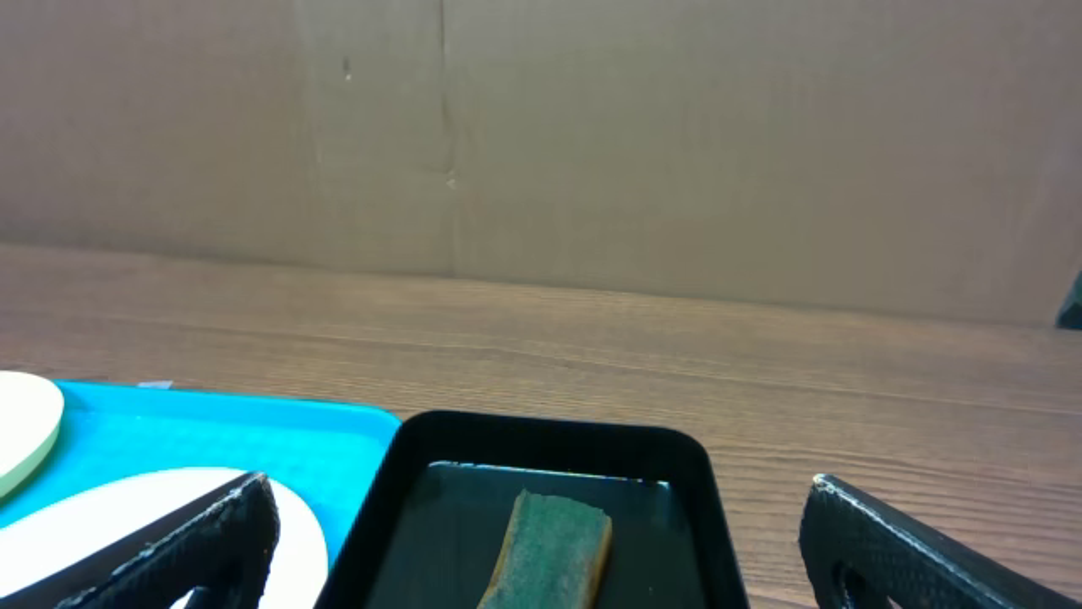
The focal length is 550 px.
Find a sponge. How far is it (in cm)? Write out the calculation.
Pixel: (558, 538)
Endpoints: (502, 546), (600, 579)
Apparent span = √((600 - 502)² + (579 - 546)²) = 103 px
Physical span ≈ 5.1 cm
Distance from the camera = focal length × physical span / apparent span = 550 × 5.1 / 103 = 27.2 cm
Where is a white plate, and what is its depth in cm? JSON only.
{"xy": [70, 530], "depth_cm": 28.9}
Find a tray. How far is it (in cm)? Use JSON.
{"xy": [464, 459], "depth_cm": 36.1}
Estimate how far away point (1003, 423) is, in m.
0.43
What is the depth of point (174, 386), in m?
0.44
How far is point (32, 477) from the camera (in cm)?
34.3
